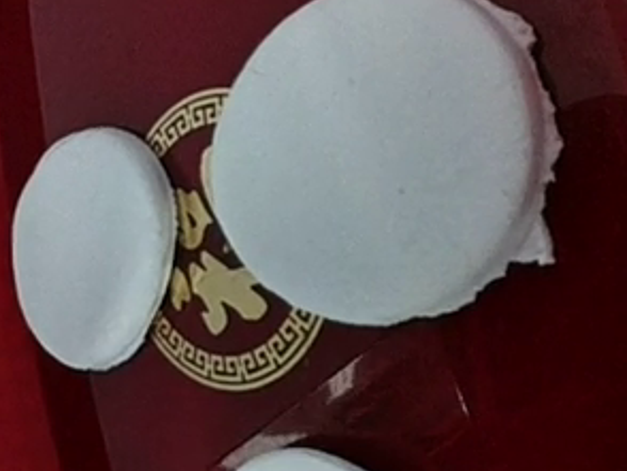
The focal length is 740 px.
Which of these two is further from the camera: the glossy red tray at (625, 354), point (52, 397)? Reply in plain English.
Point (52, 397) is farther.
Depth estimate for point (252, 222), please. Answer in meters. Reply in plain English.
Point (252, 222) sits about 0.115 meters away.
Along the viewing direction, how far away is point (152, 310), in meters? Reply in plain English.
Depth: 0.143 meters.
